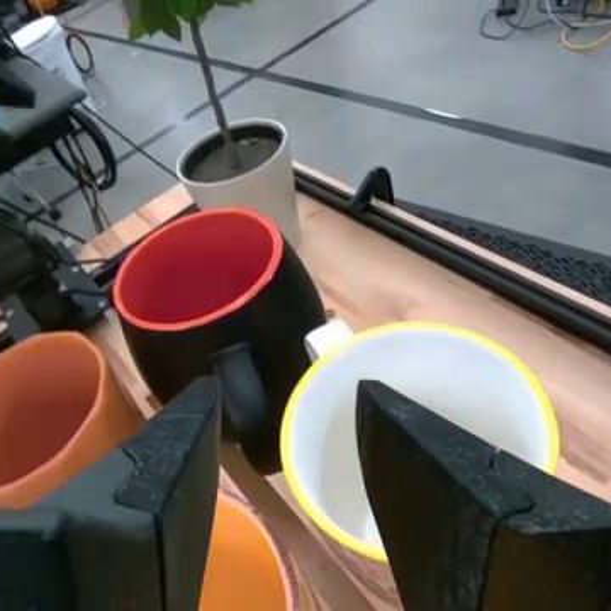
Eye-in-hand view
**Question:** Homework: in the wrist camera image, how far above or below the gripper axis is the white mug at (341, 428) in cm? Roughly is fine. Positive means up.
**Answer:** -6

**Question:** Quick one: depth of the white mug at (341, 428) in cm? Roughly is fine.
**Answer:** 20

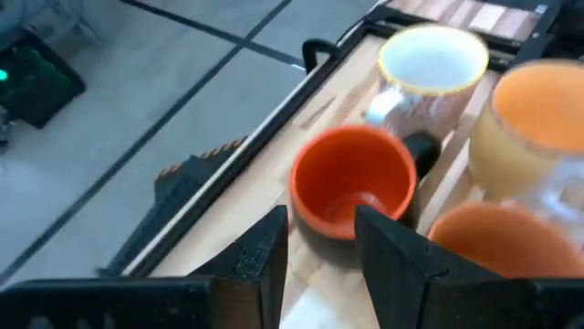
**Question:** Quick one: depth of the red mug at (354, 178) in cm? Roughly is fine.
**Answer:** 25

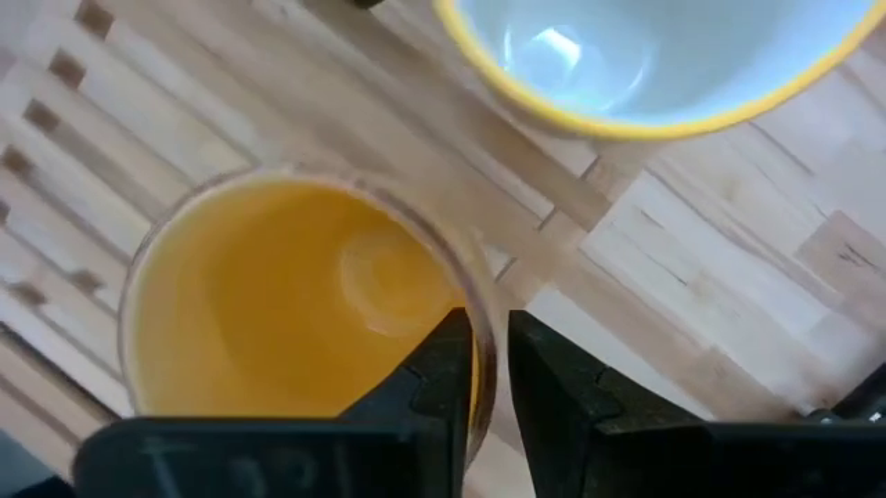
**Question:** Quick one: depth of the orange mug at (278, 318) in cm? Roughly is fine.
**Answer:** 15

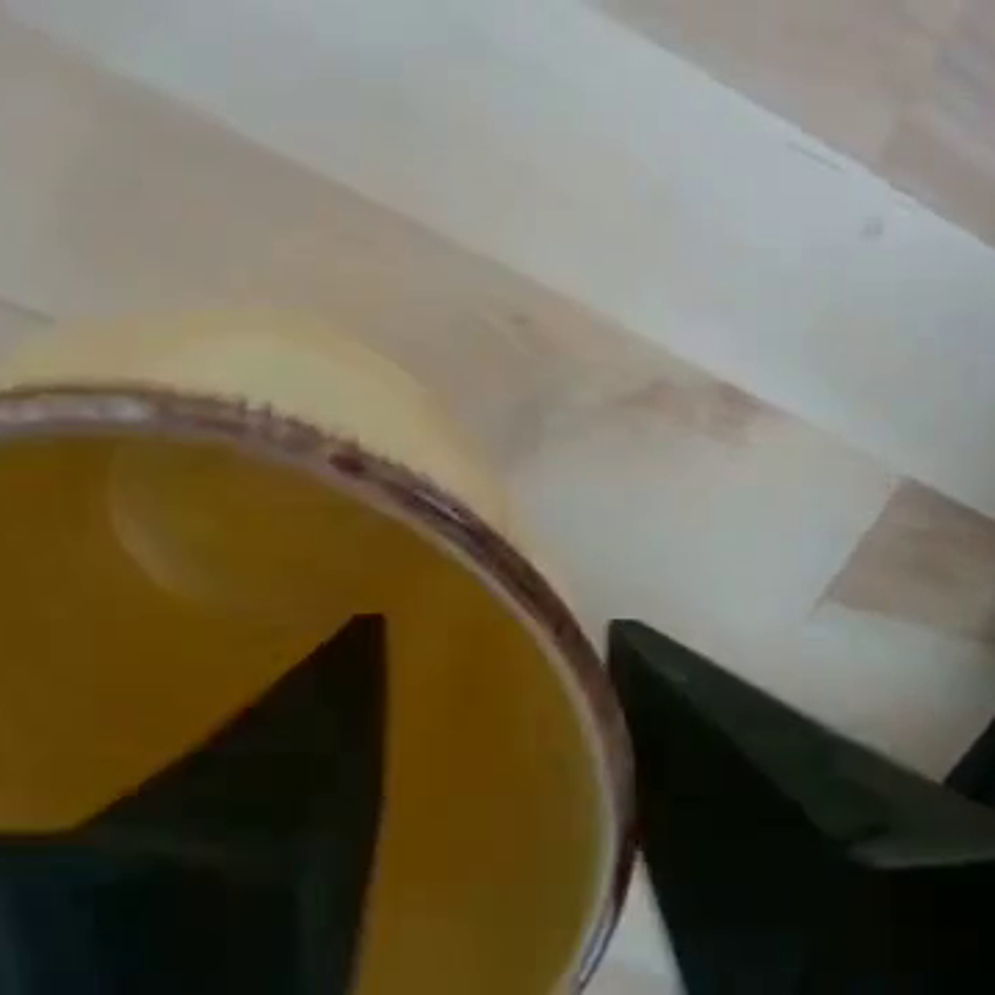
**Question:** Quick one: depth of the orange mug at (117, 650) in cm? Roughly is fine.
**Answer:** 15

